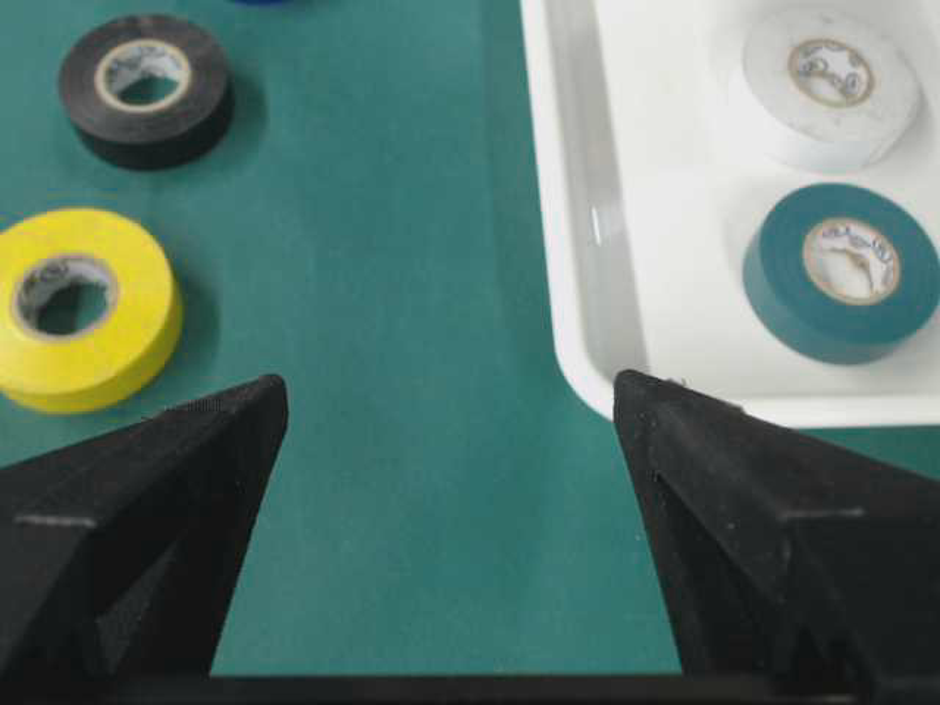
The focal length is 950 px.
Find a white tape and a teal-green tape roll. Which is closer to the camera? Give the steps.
White tape: at (824, 91), depth ~ 40.4 cm
Teal-green tape roll: at (840, 265), depth ~ 36.7 cm
Compare the depths: 36.7 < 40.4
Closer: teal-green tape roll
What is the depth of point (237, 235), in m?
0.36
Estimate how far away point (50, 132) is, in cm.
37.8
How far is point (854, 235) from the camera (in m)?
0.36
